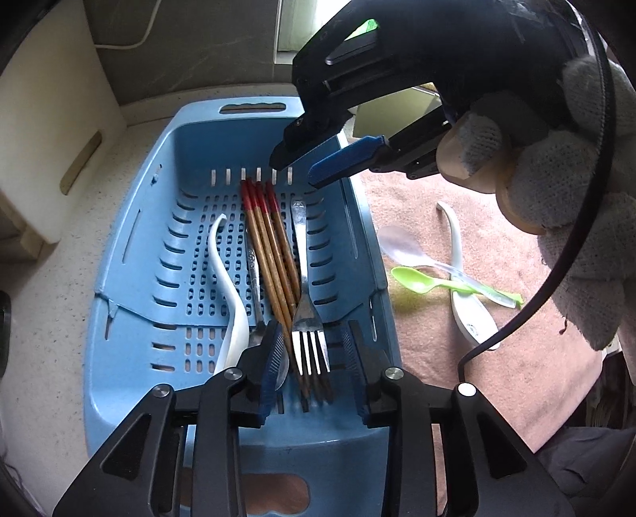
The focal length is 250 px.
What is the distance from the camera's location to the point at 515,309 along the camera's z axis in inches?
7.69

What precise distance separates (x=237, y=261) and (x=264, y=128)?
0.137 m

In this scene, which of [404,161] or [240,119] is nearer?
[404,161]

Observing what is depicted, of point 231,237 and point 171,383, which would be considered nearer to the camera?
point 171,383

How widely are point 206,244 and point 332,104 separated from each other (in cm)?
17.2

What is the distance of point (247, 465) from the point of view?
0.081 metres

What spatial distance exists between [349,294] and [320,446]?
10.2 centimetres

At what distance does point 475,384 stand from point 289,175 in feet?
0.930

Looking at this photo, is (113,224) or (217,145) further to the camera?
(217,145)

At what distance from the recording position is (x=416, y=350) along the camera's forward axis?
171 mm

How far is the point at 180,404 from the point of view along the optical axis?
64mm

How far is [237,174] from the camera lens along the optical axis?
0.836ft

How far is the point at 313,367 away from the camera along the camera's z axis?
0.168m

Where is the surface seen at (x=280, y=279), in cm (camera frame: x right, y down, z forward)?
(-2.8, 1.3, 20.1)

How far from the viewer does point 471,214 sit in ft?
0.822

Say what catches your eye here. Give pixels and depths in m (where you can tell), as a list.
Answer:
- green spoon [413, 278]: 0.187 m
- metal fork [301, 255]: 0.212 m
- blue basket [131, 239]: 0.143 m
- clear spoon [402, 247]
- metal spoon [254, 275]: 0.202 m
- white spoon [457, 255]: 0.203 m

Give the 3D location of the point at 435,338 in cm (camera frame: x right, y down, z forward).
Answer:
(9.9, 6.0, 17.5)

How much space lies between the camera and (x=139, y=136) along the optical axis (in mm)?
300
